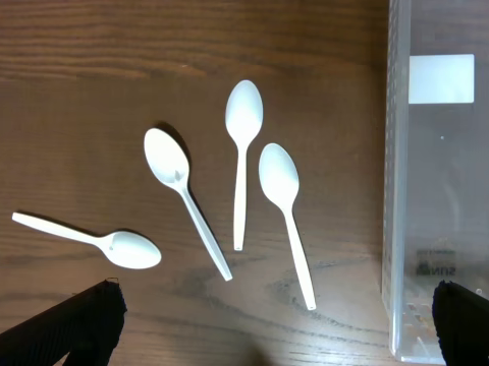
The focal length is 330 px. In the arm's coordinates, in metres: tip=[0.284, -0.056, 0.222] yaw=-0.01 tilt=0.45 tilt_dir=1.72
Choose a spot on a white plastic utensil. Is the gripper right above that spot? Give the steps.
White plastic utensil: at (164, 153)
Where the gripper would land: (291, 215)
Gap right in the picture ≈ -0.125 m
Gap up in the picture ≈ 0.060 m
Picture right, in the arm's axes = (cos(yaw), sin(yaw)) = (cos(-0.01), sin(-0.01)) = (1.000, -0.010)
Picture up, in the arm's axes = (-sin(yaw), cos(yaw)) = (0.010, 1.000)
Move = gap right × picture right + gap up × picture up = -0.125 × (1.000, -0.010) + 0.060 × (0.010, 1.000) = (-0.124, 0.061) m
Target = tip + move = (0.284, -0.056) + (-0.124, 0.061) = (0.160, 0.005) m
Distance to move = √((-0.124)² + 0.061²) = 0.138 m
Lined up (within 0.02 m)? 0.138 ≥ 0.02, so no
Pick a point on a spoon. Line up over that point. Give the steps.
Spoon: at (277, 171)
Where the gripper would land: (291, 215)
Gap right in the picture ≈ -0.013 m
Gap up in the picture ≈ 0.043 m
Picture right, in the arm's axes = (cos(yaw), sin(yaw)) = (cos(-0.01), sin(-0.01)) = (1.000, -0.010)
Picture up, in the arm's axes = (-sin(yaw), cos(yaw)) = (0.010, 1.000)
Move = gap right × picture right + gap up × picture up = -0.013 × (1.000, -0.010) + 0.043 × (0.010, 1.000) = (-0.013, 0.043) m
Target = tip + move = (0.284, -0.056) + (-0.013, 0.043) = (0.271, -0.013) m
Distance to move = √((-0.013)² + 0.043²) = 0.045 m
Lined up to begin with (within 0.02 m)? 0.045 ≥ 0.02, so no
